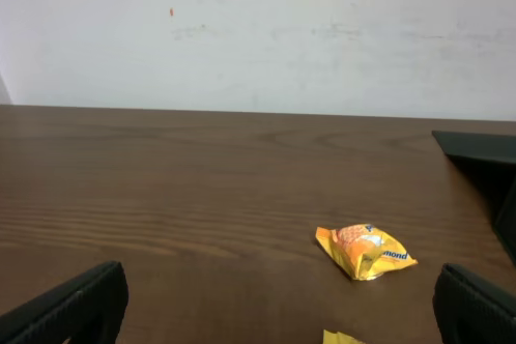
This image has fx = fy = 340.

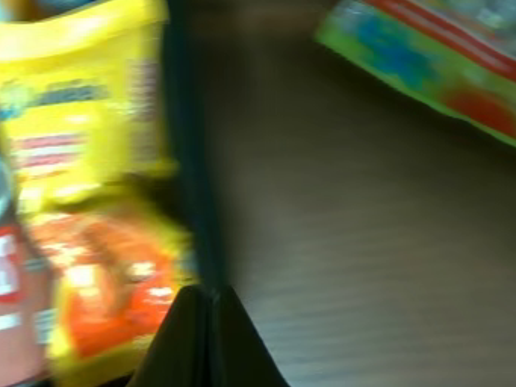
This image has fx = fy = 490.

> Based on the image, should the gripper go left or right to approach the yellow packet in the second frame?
Left
